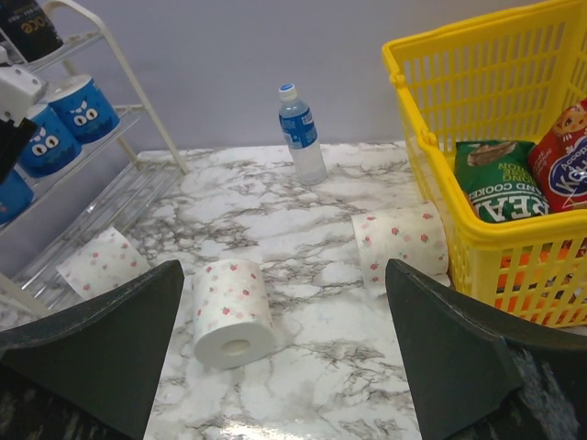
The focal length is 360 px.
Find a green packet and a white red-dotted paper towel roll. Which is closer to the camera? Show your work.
Green packet: pixel (492, 171), depth ≈ 55.0 cm
White red-dotted paper towel roll: pixel (233, 327), depth ≈ 45.0 cm
Comparison: 45.0 < 55.0
Closer: white red-dotted paper towel roll
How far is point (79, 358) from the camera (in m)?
0.080
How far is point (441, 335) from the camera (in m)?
0.092
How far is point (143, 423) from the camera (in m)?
0.112
